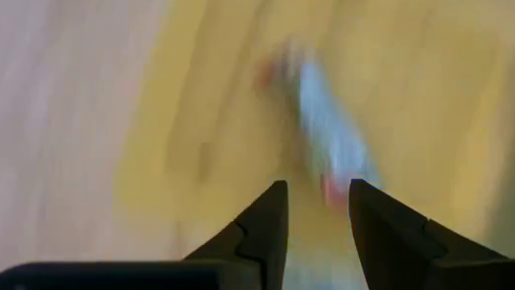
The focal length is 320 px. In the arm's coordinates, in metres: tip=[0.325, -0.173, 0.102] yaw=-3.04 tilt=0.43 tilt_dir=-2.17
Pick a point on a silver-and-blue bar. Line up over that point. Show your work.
Silver-and-blue bar: pixel (329, 141)
Going straight down, the gripper lands at: (258, 159)
Gap right in the picture ≈ 0.050 m
Gap up in the picture ≈ 0.011 m
Picture right, in the arm's axes = (cos(yaw), sin(yaw)) = (cos(-3.04), sin(-3.04)) = (-0.995, -0.101)
Picture up, in the arm's axes = (-sin(yaw), cos(yaw)) = (0.101, -0.995)
Move = gap right · picture right + gap up · picture up = 0.050 · (-0.995, -0.101) + 0.011 · (0.101, -0.995) = (-0.049, -0.016) m
New position = tip + move = (0.325, -0.173) + (-0.049, -0.016) = (0.276, -0.189) m
Distance to move = √((-0.049)² + (-0.016)²) = 0.052 m
Lined up already (within 0.02 m)? 0.052 ≥ 0.02, so no
